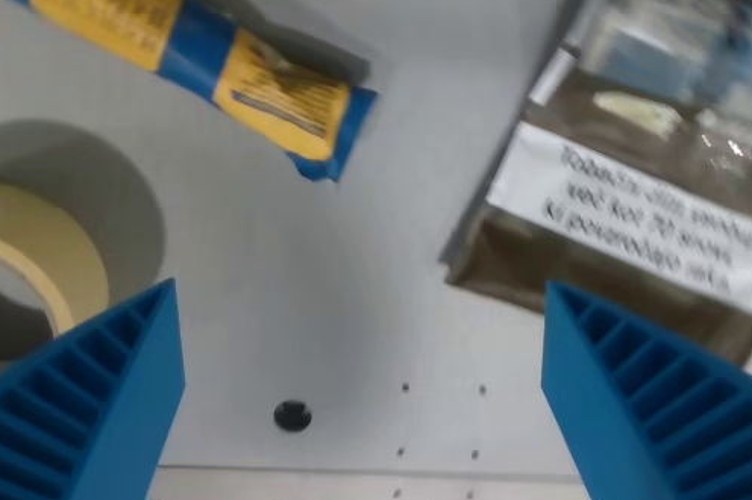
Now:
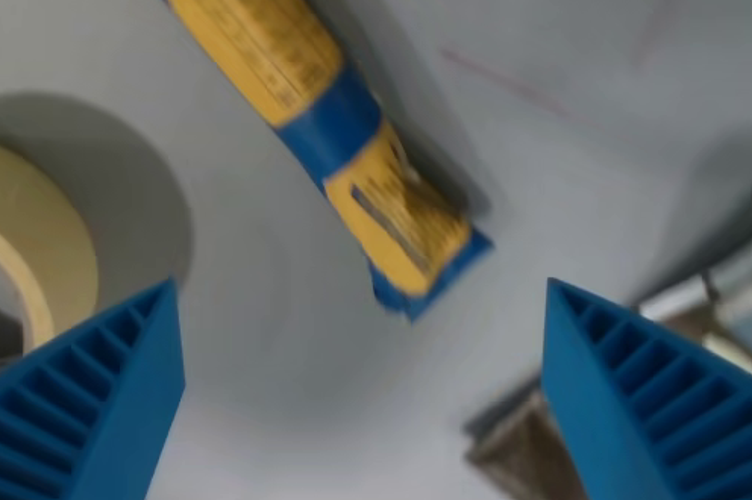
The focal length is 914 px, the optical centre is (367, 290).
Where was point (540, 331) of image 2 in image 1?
[460, 151]
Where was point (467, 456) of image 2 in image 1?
[448, 282]
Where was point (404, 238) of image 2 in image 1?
[293, 116]
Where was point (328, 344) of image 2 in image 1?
[297, 235]
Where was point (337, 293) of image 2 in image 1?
[283, 189]
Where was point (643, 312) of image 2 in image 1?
[534, 100]
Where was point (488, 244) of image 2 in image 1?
[376, 96]
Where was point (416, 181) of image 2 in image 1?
[287, 68]
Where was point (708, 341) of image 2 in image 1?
[599, 100]
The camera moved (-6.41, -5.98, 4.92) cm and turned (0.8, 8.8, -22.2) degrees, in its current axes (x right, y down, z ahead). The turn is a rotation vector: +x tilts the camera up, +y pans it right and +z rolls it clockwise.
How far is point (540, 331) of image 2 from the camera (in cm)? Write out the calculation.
Match in image 1: (460, 151)
Lens distortion: small
Without the rotation = (460, 151) rotated by (-0.8, -8.8, 22.2) degrees = (365, 183)
Parallax in x = 365 - 540 = -175 px
Pixels from centre = 365 - 367 = -2 px
Depth = (focal length × move right - pixels from centre × move ahead) / parallax = (914 × (-6.41) - (-2) × 4.92) / (-175) = (-5858.74 - (-9.84)) / (-175) = -5848.9 / (-175) = 33.4 cm
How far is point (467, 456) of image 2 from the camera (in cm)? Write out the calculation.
Match in image 1: (448, 282)
Lens distortion: small
Without the rotation = (448, 282) rotated by (-0.8, -8.8, 22.2) degrees = (305, 299)
Parallax in x = 305 - 467 = -162 px
Pixels from centre = 305 - 367 = -62 px
Depth = (focal length × move right - pixels from centre × move ahead) / parallax = (914 × (-6.41) - (-62) × 4.92) / (-162) = (-5858.74 - (-305.04)) / (-162) = -5553.7 / (-162) = 34.3 cm
